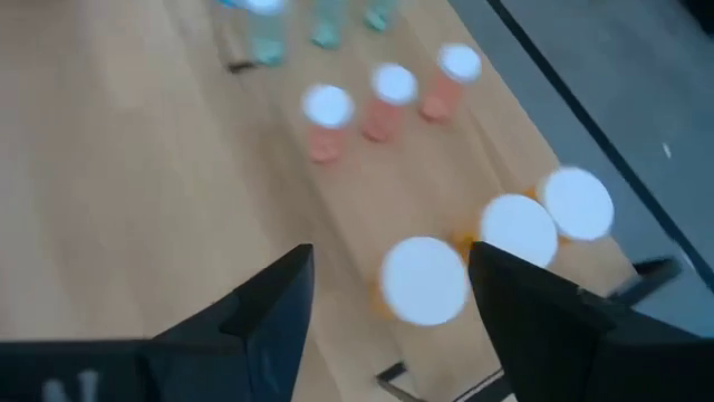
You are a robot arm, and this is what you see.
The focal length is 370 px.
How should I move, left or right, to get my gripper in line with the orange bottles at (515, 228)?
right
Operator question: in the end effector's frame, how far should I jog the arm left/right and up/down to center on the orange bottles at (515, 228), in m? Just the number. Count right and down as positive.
0.079, 0.031
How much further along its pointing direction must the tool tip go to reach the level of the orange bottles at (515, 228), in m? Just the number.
0.088
